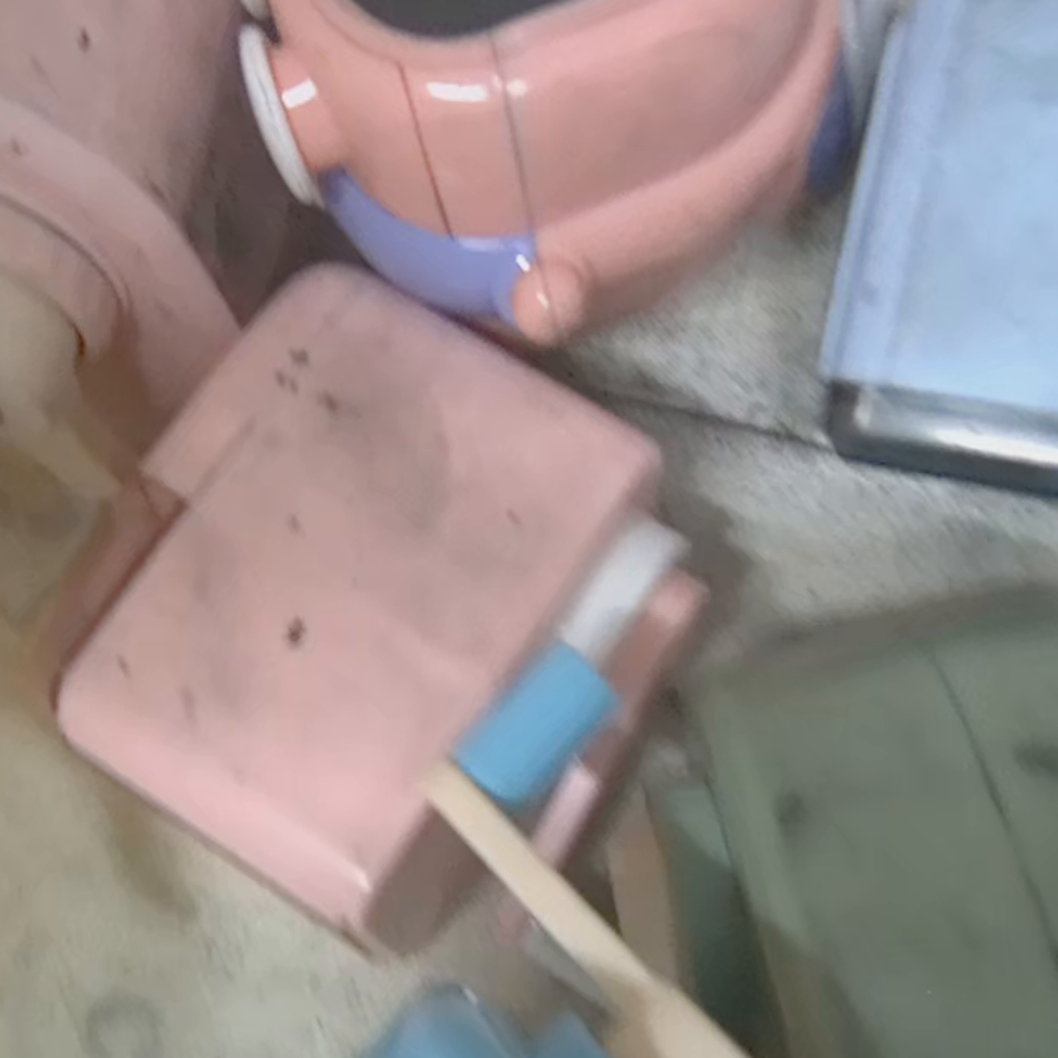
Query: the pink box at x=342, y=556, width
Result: ~2.4 in
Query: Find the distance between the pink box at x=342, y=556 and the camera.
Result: ~5.9 in
